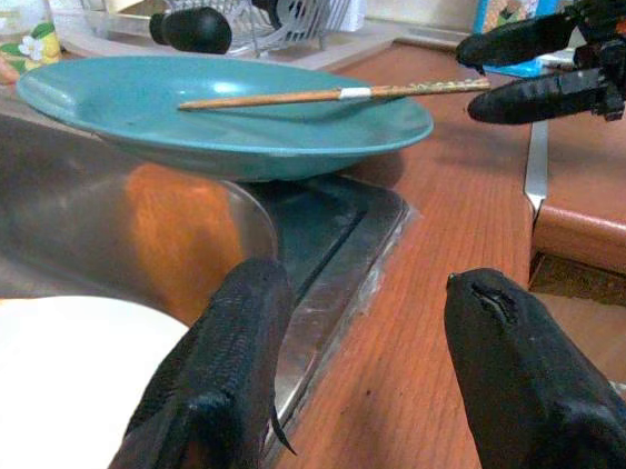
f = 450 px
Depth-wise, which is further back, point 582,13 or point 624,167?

Point 624,167

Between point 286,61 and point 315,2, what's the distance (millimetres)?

118 mm

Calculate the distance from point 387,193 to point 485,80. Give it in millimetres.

132 mm

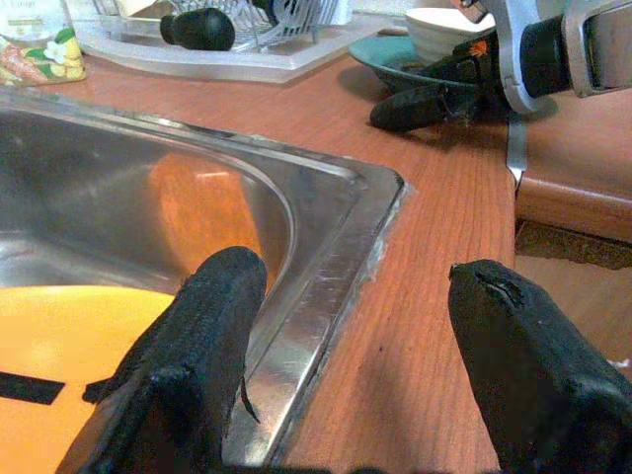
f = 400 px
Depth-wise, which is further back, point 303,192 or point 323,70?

Point 323,70

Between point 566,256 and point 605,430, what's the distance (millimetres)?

314 mm

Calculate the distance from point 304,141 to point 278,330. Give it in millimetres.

184 mm

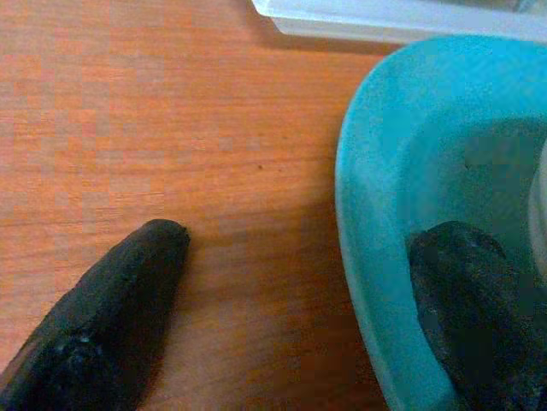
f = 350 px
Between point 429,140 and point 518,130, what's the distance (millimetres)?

51 mm

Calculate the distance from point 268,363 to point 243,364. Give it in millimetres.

7 mm

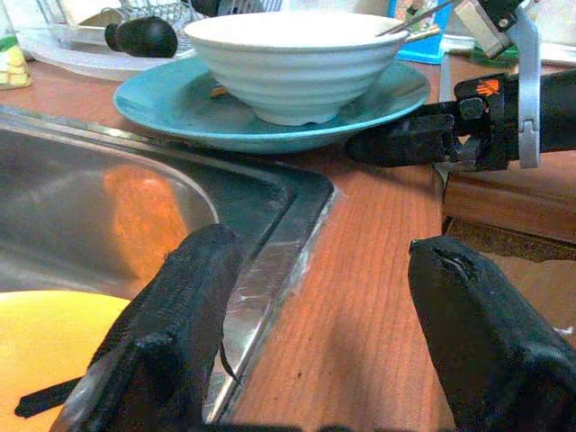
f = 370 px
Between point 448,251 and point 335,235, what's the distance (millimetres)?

118 mm

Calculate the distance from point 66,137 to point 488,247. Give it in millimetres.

354 mm

